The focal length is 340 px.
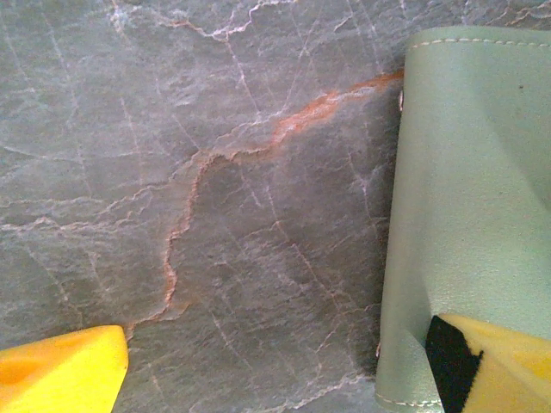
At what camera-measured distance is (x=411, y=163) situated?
0.089m

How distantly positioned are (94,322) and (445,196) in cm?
10.1

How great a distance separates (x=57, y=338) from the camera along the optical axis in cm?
8.2

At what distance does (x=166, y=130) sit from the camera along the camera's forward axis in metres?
0.090

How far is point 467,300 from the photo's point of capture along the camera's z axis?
9.3 centimetres

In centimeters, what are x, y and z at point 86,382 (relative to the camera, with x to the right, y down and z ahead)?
(-4.2, 4.0, 7.7)

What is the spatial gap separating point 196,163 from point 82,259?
4.0cm

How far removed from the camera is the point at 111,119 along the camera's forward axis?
0.088 metres

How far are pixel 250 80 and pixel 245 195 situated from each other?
3.1cm

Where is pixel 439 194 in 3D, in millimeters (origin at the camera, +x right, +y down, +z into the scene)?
(44, -3, 88)

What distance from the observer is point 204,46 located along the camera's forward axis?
0.089 metres

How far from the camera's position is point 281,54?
9.2 centimetres

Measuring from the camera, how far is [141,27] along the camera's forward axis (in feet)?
0.283

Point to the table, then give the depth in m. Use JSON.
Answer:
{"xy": [215, 172], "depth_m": 0.093}

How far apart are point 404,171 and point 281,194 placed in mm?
34
